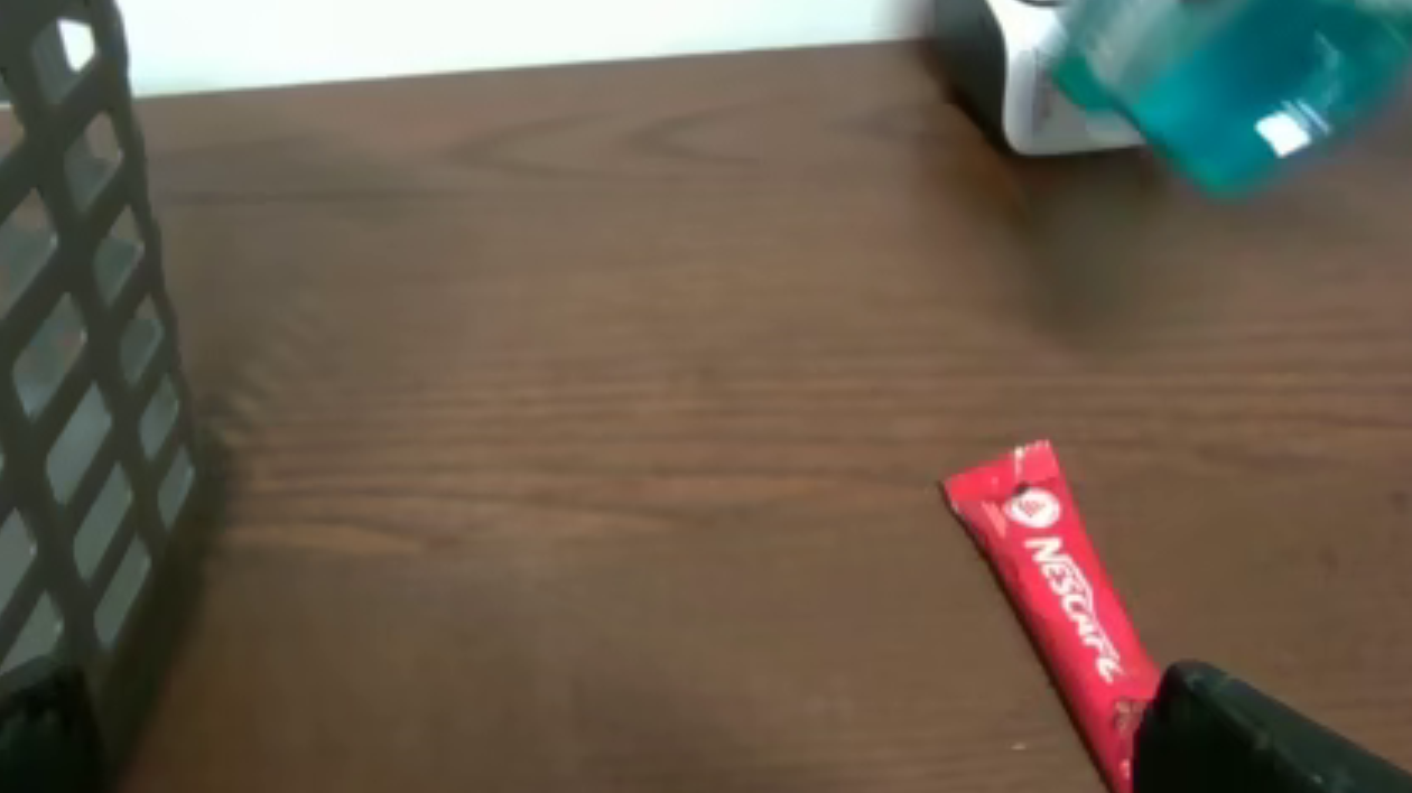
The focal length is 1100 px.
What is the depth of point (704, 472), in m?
0.344
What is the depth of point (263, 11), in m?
0.567
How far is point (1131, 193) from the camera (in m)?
0.470
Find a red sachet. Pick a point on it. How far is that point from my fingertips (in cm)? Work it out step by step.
Where the fingertips would meet: pixel (597, 720), depth: about 9.5 cm
Red sachet: pixel (1010, 498), depth: about 31.3 cm
Forward = object depth - fingertip depth = 31.3 - 9.5 = 21.8 cm
Right of the fingertips: about 11.6 cm
Down from the fingertips: about 1.4 cm
Total distance = sqrt(forward^2 + right^2 + down^2) = sqrt(21.8^2 + 11.6^2 + 1.4^2) = 24.7 cm
